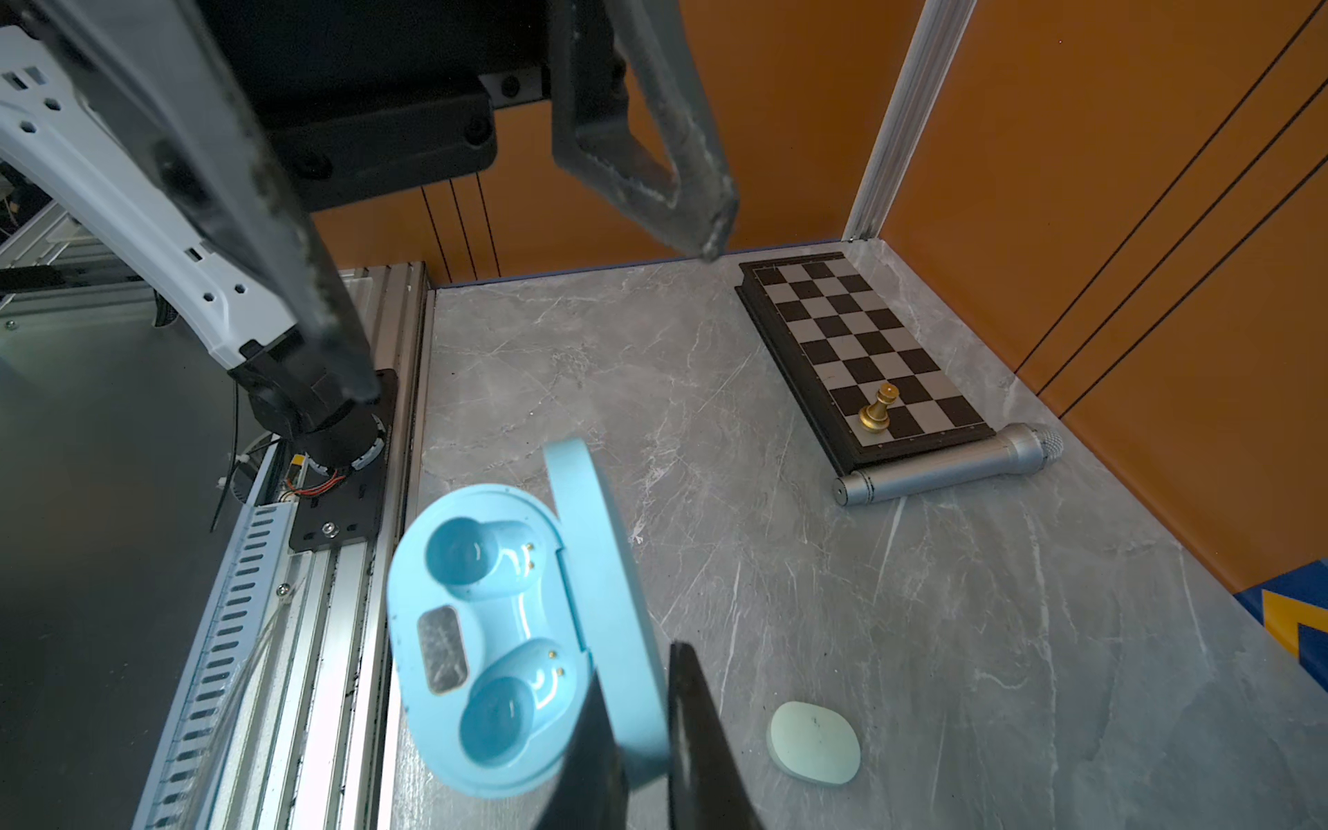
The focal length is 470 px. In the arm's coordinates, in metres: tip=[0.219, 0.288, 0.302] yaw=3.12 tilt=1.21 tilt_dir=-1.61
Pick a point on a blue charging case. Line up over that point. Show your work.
Blue charging case: pixel (500, 696)
Where the gripper would land: (643, 667)
Error right in the image ≈ -0.029 m
Error up in the image ≈ -0.004 m
Image right, in the arm's axes = (cos(yaw), sin(yaw)) = (cos(3.12), sin(3.12)) = (-1.000, 0.022)
Image up, in the arm's axes = (-sin(yaw), cos(yaw)) = (-0.022, -1.000)
Move = error right · image right + error up · image up = -0.029 · (-1.000, 0.022) + (-0.004) · (-0.022, -1.000) = (0.029, 0.003) m
Goal = tip + move = (0.219, 0.288) + (0.029, 0.003) = (0.248, 0.291) m
Distance to move = √(0.029² + 0.003²) = 0.029 m
Lined up to begin with (within 0.02 m)? 0.029 ≥ 0.02, so no
